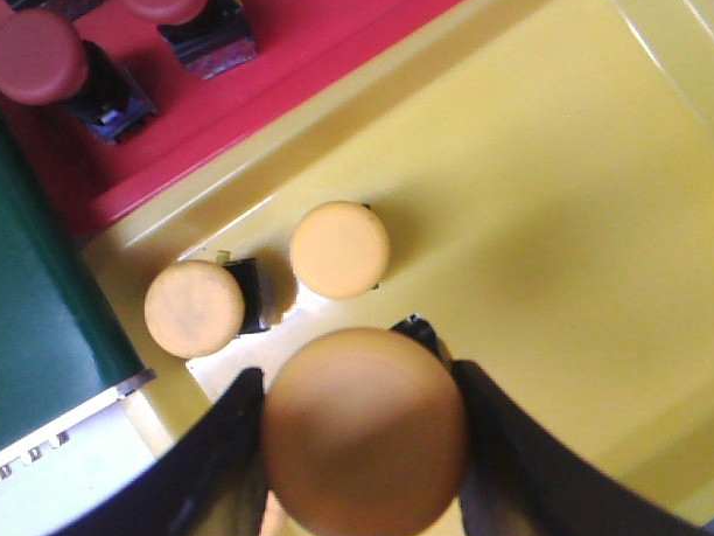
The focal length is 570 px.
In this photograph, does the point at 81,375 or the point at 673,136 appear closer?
the point at 81,375

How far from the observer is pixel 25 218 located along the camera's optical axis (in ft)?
0.753

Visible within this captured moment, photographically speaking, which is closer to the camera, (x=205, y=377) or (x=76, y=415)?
(x=76, y=415)

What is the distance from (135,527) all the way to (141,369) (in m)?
0.187

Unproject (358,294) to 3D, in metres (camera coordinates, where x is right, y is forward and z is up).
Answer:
(0.001, 0.221, -0.010)

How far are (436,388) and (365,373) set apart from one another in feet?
0.040

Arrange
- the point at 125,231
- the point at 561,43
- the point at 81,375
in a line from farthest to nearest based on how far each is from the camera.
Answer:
the point at 561,43
the point at 125,231
the point at 81,375

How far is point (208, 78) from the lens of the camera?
0.293 metres

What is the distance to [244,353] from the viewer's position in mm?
295

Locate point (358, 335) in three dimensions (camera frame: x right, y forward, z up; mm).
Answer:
(0, 103, -12)

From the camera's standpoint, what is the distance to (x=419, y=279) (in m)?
0.291

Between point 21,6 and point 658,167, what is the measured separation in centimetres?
31.3

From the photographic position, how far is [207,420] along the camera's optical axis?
0.091m

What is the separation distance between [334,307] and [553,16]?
7.19 inches

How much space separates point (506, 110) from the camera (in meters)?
0.288

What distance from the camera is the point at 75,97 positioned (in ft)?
0.795

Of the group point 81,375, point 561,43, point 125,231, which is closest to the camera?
point 81,375

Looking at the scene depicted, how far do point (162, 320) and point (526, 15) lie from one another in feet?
0.738

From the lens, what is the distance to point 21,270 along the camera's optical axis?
0.229 meters

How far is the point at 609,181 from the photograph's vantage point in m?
0.285

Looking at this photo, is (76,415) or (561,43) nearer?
(76,415)

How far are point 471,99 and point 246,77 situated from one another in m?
0.115

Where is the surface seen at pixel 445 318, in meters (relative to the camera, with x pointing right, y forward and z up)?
(0.044, 0.290, -0.025)
